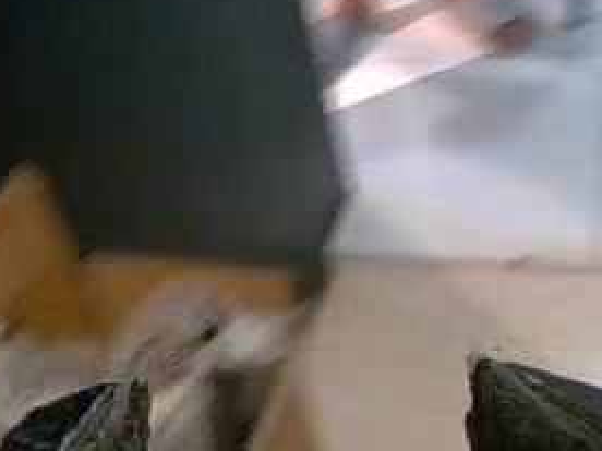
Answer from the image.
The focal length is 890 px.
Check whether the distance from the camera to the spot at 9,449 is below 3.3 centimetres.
No
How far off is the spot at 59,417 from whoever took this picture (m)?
0.085
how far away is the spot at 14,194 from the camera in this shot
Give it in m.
0.598
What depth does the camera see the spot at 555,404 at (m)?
0.088
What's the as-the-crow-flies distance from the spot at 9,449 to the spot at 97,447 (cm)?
0.8
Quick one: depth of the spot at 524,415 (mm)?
91
